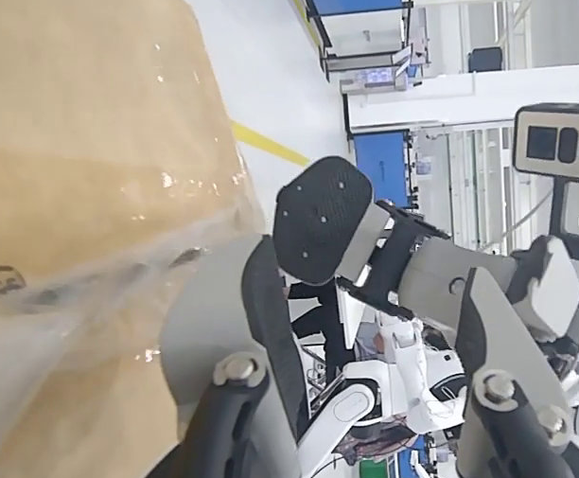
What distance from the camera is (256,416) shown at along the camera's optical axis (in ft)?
0.282

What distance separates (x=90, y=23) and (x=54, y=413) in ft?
0.364

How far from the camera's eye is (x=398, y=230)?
0.692 feet

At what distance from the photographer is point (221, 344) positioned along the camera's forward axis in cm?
9.6

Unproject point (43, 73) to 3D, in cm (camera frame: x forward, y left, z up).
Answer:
(12.8, 6.2, 4.1)

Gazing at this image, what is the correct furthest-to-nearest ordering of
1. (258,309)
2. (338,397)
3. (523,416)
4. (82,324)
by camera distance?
(338,397) > (82,324) > (258,309) > (523,416)

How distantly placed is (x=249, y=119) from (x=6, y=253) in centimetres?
287.3

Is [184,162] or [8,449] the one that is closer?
[8,449]

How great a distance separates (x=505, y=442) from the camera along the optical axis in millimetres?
70

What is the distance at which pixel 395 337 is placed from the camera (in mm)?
1807

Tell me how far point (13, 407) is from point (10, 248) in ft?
0.115

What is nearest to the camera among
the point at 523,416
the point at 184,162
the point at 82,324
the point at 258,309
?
the point at 523,416

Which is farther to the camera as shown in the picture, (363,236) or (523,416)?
(363,236)

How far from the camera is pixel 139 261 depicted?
15.1cm

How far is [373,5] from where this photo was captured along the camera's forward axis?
486.4 cm

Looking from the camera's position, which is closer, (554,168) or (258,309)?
(258,309)

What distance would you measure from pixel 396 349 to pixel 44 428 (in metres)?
1.798

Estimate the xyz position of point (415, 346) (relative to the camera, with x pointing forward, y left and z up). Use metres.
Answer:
(1.738, -0.501, -0.431)

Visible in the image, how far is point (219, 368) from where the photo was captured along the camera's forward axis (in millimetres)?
90

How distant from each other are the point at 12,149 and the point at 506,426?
122 millimetres

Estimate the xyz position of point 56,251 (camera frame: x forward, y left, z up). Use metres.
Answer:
(0.122, 0.057, -0.003)

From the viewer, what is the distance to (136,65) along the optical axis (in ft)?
0.553

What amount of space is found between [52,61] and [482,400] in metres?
0.134
